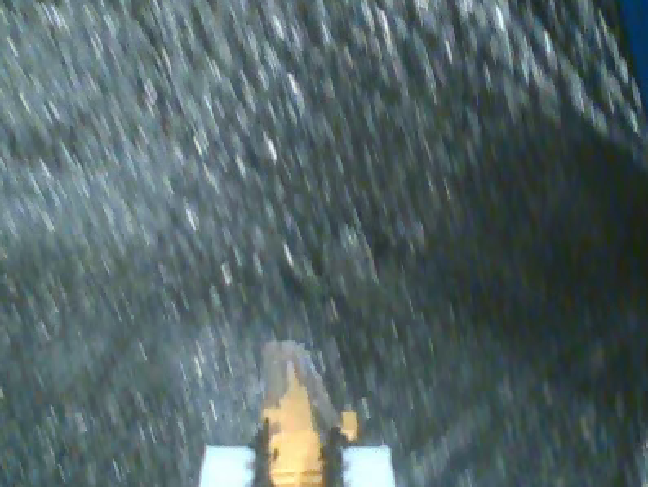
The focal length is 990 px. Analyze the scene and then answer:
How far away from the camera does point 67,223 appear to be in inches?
14.33

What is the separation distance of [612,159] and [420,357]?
119mm

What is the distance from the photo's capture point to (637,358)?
406 millimetres

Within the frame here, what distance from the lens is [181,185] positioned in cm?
37.6

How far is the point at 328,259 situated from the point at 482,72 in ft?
0.336

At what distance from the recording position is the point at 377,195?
39.3 centimetres

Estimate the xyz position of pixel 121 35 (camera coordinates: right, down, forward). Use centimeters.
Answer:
(-7.7, -8.0, 38.1)

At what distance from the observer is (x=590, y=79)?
0.422 m

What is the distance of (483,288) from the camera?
39.7 cm

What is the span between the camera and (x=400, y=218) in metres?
0.394

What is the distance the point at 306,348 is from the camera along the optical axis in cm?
37.7

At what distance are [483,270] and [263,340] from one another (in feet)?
0.308

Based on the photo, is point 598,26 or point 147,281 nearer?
point 147,281

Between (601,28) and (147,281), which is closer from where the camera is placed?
(147,281)

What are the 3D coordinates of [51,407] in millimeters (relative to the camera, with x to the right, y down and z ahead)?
(-97, 58, 352)

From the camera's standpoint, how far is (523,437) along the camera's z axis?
39.0 centimetres

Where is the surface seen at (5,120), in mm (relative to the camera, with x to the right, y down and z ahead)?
(-117, -45, 365)

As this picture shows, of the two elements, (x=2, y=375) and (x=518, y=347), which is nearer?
(x=2, y=375)

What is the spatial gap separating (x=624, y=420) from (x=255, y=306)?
155 millimetres

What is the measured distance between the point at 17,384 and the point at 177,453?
2.43 inches
